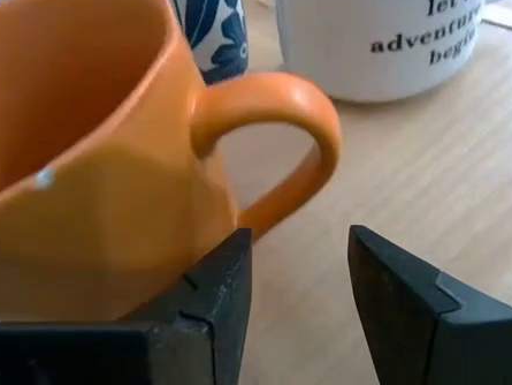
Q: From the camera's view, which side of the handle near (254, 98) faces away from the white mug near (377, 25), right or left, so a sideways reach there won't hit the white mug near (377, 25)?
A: Left.
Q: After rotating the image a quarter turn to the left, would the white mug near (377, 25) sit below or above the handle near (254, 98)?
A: Above.
